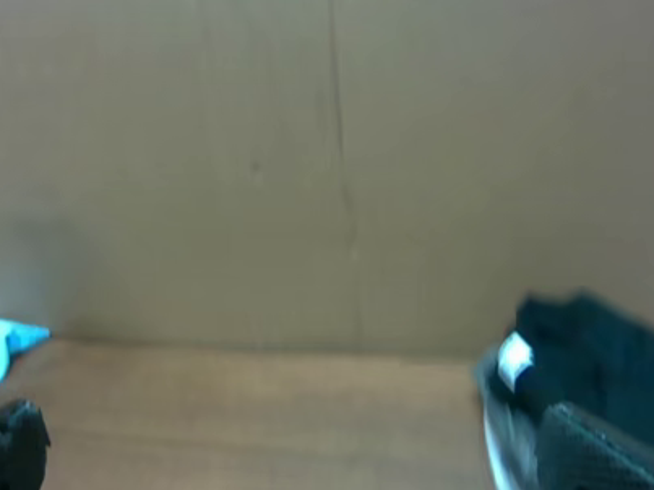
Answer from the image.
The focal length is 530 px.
- is there a plain brown wall here
(Y/N)
- Y
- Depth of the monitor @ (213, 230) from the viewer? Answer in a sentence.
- No monitor in view, so I can't say.
